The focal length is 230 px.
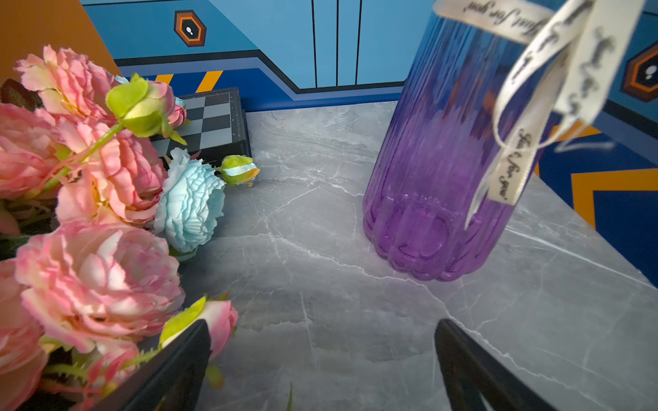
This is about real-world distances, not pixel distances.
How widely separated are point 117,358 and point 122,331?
13mm

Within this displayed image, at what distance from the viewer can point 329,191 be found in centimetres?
26.6

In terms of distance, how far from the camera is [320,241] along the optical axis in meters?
0.22

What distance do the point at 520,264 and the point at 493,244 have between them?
0.07m

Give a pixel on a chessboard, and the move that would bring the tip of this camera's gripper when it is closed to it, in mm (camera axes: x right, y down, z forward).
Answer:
(209, 120), offset (-149, -149, 211)

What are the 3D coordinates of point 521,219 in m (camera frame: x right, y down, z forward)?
(0.201, 0.018, 0.232)

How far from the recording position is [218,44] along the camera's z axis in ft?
1.20

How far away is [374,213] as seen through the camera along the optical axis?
0.633 ft

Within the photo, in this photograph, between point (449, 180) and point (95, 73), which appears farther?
point (95, 73)

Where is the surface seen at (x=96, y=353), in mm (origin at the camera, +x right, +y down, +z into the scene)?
(-103, 66, 105)

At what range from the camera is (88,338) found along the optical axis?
0.327ft

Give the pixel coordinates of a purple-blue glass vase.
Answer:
(448, 160)

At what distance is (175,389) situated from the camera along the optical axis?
0.08 m

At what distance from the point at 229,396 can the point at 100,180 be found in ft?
0.46

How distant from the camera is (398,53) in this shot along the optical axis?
1.306 feet

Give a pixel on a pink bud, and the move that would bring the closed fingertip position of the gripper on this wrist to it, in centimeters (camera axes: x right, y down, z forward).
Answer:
(221, 321), offset (-4.7, 0.2, 1.2)

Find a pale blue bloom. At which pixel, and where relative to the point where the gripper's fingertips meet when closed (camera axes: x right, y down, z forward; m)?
(191,202), offset (-0.091, -0.049, 0.064)

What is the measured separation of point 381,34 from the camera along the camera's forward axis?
37.6 centimetres

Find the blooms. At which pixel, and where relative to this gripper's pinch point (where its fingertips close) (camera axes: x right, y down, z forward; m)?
(96,271), offset (-0.103, -0.020, 0.009)

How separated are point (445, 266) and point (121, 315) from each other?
18.8 cm

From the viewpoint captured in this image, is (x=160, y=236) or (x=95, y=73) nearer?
(x=160, y=236)

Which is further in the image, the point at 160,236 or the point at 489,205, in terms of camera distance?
the point at 160,236
